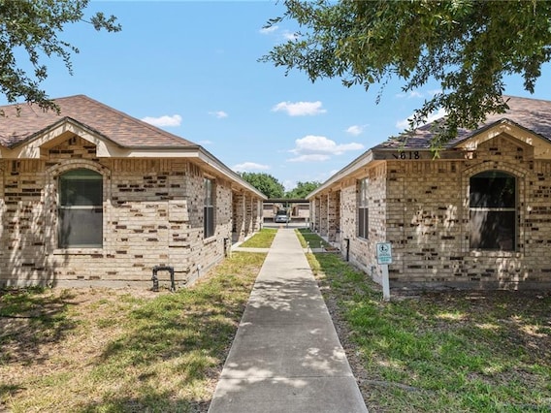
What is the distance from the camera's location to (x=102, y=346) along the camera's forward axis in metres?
4.55

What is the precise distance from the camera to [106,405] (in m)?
3.13

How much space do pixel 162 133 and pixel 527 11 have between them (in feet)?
22.4

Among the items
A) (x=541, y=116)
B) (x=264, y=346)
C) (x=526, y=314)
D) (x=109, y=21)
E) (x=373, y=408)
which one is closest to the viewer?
(x=373, y=408)

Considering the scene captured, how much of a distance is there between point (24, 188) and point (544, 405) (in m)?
9.63

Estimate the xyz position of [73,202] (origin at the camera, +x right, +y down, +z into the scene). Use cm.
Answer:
(-457, -10, 778)

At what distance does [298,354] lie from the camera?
419 centimetres

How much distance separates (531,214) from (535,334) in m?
3.61

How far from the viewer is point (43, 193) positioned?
7708 millimetres

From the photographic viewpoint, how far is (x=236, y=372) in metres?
3.74

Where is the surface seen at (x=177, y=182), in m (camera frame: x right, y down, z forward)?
(-2.17, -0.52, 7.51)

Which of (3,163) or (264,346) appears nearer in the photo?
(264,346)

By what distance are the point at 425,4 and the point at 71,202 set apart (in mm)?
7830

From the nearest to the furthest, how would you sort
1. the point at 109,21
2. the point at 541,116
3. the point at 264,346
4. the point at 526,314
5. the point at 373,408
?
the point at 373,408, the point at 264,346, the point at 526,314, the point at 109,21, the point at 541,116

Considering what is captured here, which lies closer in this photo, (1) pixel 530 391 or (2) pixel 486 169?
(1) pixel 530 391

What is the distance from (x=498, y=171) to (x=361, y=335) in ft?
17.4

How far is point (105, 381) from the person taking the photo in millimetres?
3592

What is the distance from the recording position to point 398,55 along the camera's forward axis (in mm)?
4183

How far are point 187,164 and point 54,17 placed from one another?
11.2 feet

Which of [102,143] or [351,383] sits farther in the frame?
[102,143]

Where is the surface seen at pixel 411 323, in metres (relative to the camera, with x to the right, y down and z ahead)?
(2.17, 1.86, 5.29)

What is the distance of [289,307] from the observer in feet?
20.5

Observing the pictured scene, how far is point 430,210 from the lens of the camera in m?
7.42
